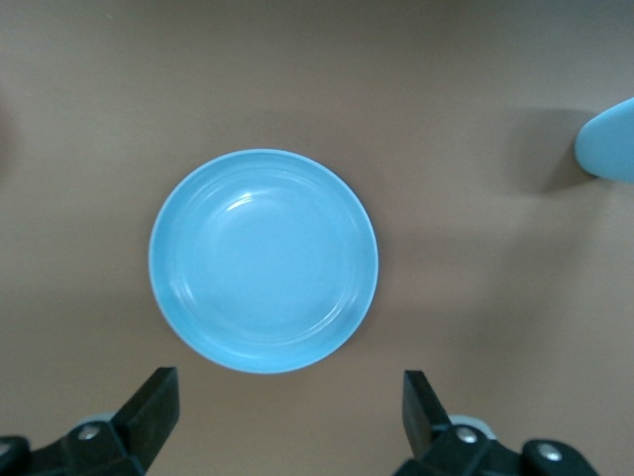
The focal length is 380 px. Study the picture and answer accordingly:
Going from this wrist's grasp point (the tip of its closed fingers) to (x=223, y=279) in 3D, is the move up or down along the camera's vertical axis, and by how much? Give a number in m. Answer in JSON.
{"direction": "up", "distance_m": 0.023}

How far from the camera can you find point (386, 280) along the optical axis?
1.192ft

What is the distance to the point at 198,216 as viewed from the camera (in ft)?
1.123

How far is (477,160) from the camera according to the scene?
0.350m

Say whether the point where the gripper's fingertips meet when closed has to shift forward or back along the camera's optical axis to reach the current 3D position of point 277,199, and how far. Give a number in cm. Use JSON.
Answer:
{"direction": "forward", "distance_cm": 18.2}

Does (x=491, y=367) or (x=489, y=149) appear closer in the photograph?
(x=489, y=149)

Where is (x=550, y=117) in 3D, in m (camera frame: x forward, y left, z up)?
(0.347, -0.211, 0.111)

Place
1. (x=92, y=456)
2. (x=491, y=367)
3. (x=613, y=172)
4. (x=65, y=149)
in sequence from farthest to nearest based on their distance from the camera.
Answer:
(x=491, y=367) → (x=65, y=149) → (x=613, y=172) → (x=92, y=456)

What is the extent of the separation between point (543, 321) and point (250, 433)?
310mm

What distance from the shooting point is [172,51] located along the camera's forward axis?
1.088 ft

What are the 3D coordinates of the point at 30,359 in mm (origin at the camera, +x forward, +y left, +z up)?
(364, 278, -115)

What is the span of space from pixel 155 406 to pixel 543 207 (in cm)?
36.2

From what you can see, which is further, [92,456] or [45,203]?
[45,203]

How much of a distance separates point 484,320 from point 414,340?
71 millimetres

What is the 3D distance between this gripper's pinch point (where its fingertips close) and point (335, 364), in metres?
0.220

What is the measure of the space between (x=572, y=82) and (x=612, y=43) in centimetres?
4.7

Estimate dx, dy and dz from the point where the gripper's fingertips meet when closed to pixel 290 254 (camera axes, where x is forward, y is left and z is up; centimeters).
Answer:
(18.9, 1.6, 4.6)

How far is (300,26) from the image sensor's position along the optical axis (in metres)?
0.332

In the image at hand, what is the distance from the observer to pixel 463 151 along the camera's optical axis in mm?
349

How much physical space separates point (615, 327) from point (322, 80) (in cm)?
37.1

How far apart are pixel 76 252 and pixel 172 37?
0.213 m

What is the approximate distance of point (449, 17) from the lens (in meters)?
0.334

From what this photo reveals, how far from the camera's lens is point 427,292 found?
1.200ft

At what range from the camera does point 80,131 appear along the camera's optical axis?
13.32 inches

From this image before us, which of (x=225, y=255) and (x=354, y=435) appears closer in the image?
(x=225, y=255)

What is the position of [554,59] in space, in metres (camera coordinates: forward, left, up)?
(0.340, -0.210, 0.162)

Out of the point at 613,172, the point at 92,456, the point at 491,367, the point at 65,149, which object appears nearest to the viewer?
the point at 92,456
